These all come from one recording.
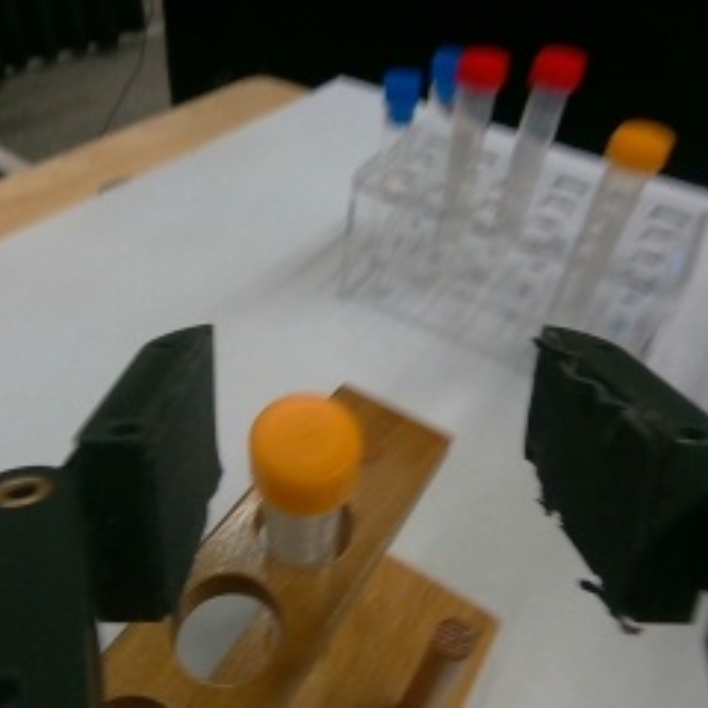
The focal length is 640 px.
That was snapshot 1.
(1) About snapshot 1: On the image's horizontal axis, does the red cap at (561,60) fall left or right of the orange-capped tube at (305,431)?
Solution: Right.
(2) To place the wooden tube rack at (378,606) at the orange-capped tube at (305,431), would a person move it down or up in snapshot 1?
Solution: Up.
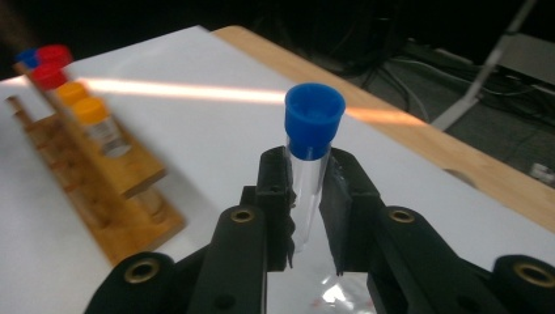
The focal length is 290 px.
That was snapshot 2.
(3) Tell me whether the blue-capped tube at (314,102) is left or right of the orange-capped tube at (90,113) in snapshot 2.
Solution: Right.
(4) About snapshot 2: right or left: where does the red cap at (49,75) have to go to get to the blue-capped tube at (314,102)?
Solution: Right.
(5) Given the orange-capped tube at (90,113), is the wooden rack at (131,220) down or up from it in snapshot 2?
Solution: Down.
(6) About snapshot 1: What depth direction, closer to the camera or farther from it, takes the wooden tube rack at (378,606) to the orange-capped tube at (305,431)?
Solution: Closer.
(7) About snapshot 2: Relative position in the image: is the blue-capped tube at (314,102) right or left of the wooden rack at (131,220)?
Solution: Right.
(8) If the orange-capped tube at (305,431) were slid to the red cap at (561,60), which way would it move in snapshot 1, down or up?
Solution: Up.
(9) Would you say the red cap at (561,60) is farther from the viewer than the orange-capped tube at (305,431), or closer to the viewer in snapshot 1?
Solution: Farther.
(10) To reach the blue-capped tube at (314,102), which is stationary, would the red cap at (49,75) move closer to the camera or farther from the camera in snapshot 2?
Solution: Closer.
